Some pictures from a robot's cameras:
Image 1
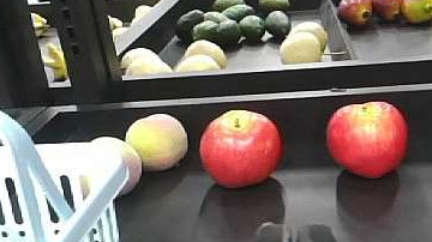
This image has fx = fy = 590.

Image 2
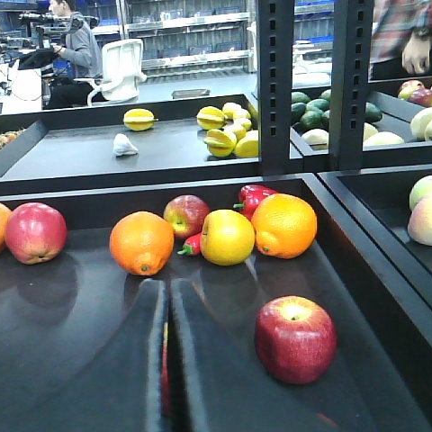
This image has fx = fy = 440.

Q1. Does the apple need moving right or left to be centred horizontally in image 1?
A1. Left.

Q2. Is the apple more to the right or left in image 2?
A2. Right.

